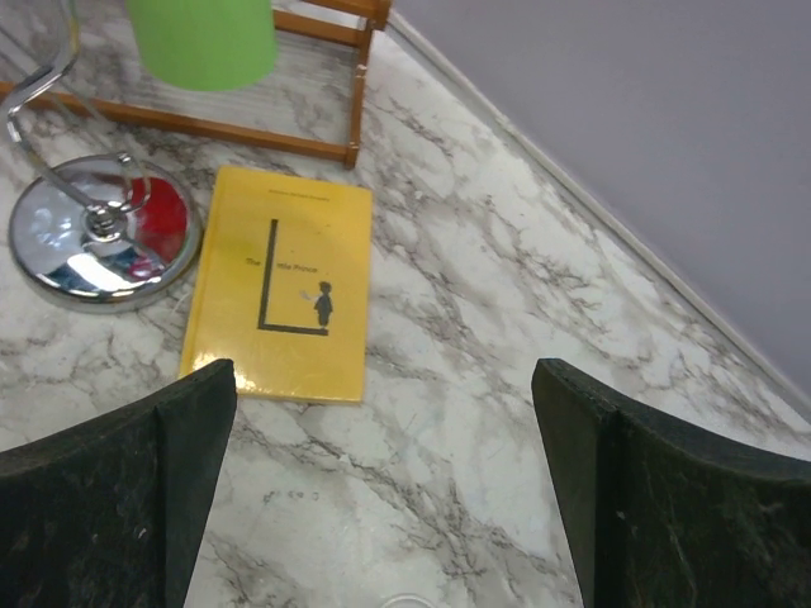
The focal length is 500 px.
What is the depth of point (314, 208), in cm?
47.9
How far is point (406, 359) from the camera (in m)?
0.461
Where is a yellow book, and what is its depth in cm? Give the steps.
Position in the image: (283, 278)
Opposite edges: (199, 273), (366, 302)
Apparent size = sqrt((366 - 199)^2 + (302 - 273)^2) = 169 px
Actual size: about 14.6 cm
Distance from the camera = focal length * actual size / apparent size = 500 * 14.6 / 169 = 43.2 cm
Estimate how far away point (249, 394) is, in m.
0.404
